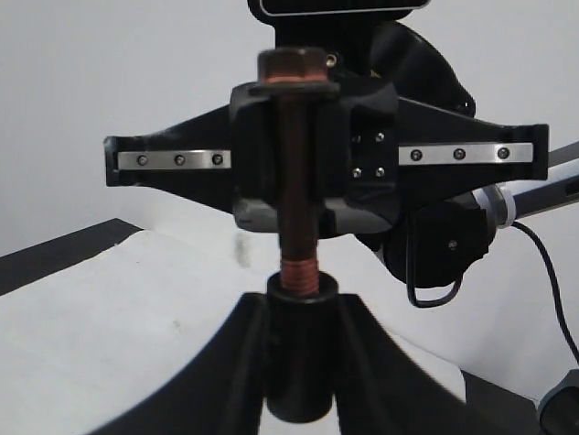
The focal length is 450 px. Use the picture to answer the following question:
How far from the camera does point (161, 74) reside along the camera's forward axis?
28.49 inches

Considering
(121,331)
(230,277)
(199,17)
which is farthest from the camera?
(230,277)

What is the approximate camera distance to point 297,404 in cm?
10.9

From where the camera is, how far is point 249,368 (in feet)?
0.283

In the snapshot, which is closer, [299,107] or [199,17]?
[299,107]

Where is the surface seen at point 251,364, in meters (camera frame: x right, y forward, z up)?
(-0.007, 0.087, -0.028)

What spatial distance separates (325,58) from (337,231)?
0.262 feet

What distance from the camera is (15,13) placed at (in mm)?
775

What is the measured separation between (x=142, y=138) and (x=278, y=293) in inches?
3.95

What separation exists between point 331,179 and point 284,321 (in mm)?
34

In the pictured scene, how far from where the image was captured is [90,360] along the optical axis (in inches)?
19.62

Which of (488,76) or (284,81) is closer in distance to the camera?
(284,81)

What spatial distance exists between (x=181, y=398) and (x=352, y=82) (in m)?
0.098

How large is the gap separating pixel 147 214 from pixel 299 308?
30.65 inches

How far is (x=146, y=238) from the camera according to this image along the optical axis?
81.4 centimetres

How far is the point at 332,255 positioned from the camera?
29.16 inches

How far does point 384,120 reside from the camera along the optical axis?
0.494ft

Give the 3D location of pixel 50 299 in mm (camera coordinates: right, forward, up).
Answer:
(-296, 572, -102)

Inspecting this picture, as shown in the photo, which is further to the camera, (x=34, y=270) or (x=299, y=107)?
(x=34, y=270)

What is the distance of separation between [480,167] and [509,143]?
13mm

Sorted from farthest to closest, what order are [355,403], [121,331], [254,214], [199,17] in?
[199,17] → [121,331] → [254,214] → [355,403]

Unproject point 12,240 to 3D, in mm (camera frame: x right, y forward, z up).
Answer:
(-574, 950, -47)

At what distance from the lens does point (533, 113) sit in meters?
0.574
